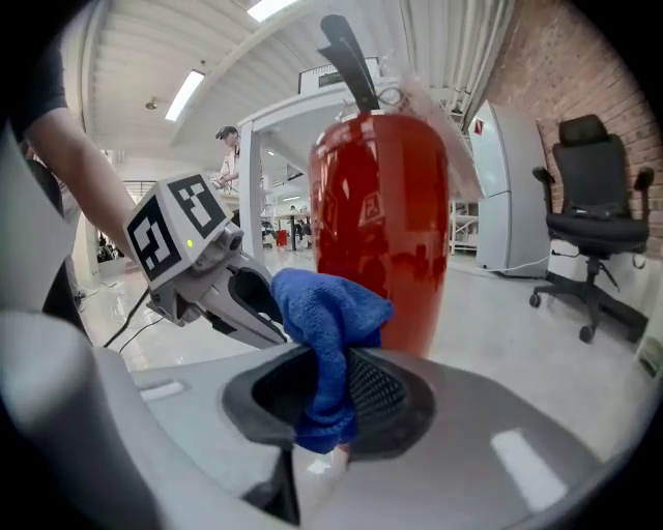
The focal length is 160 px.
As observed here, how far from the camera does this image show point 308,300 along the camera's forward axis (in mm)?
91

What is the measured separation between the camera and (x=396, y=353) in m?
0.079

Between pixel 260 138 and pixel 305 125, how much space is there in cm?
16.8

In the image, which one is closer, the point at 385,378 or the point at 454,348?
the point at 385,378

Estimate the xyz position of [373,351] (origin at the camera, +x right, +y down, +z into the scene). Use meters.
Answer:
(0.024, 0.051, 0.084)

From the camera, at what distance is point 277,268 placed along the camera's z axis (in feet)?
5.121

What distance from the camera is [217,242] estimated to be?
5.28 inches

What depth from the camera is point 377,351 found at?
84 millimetres

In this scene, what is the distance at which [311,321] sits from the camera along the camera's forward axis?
0.085 meters

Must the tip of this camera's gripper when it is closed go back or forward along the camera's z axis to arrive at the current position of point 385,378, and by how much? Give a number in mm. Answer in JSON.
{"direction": "back", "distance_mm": 44}

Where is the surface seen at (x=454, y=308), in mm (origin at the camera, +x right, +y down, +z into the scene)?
(541, 195, 582)

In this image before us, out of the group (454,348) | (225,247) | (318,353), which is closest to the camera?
(318,353)

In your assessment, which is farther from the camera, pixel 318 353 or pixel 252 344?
pixel 252 344

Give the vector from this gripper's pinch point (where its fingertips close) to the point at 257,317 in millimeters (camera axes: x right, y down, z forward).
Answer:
(-69, -1, 37)

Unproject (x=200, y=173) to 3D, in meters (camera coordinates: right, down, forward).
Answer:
(-0.128, -0.089, 0.111)

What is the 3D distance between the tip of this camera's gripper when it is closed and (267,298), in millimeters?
107

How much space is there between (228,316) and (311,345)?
0.286ft

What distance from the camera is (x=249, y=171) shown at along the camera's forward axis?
16.92 inches

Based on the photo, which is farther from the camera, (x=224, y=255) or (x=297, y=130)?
(x=297, y=130)

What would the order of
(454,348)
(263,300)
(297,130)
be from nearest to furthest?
(263,300)
(454,348)
(297,130)

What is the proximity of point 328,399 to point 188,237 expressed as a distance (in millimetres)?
149

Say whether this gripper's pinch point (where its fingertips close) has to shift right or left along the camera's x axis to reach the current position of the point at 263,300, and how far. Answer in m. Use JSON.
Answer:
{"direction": "left", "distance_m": 0.080}

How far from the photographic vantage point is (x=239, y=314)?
5.12 inches

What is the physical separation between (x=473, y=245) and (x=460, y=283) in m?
1.755

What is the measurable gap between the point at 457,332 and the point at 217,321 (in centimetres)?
63.7

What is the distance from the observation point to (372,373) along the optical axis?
7.1 centimetres

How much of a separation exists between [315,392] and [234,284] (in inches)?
4.89
